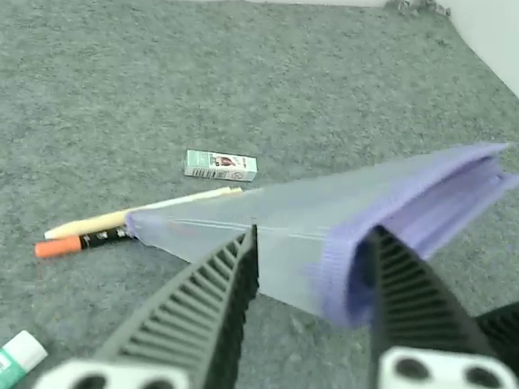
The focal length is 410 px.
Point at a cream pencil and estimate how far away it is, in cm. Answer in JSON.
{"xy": [100, 222], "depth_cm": 28.4}
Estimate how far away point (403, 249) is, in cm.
10.9
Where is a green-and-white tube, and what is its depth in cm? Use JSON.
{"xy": [18, 356], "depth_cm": 21.1}
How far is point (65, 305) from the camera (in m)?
0.25
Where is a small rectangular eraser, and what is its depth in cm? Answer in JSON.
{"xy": [220, 166], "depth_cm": 33.8}
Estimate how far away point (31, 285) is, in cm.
25.1
